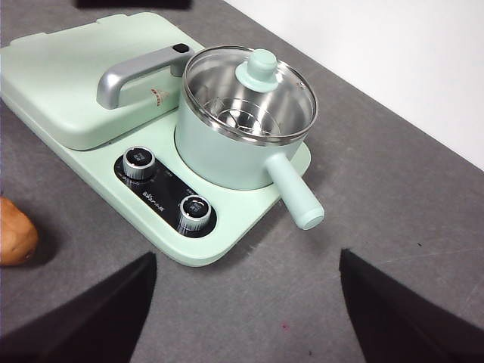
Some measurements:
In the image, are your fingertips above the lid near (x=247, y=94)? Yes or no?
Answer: no
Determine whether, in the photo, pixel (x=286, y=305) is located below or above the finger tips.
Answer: below
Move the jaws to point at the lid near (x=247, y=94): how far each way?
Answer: left: 0.1 centimetres; up: 2.3 centimetres
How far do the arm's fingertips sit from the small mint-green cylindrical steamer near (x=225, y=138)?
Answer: about 23.2 centimetres
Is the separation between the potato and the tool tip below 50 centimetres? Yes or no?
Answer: yes
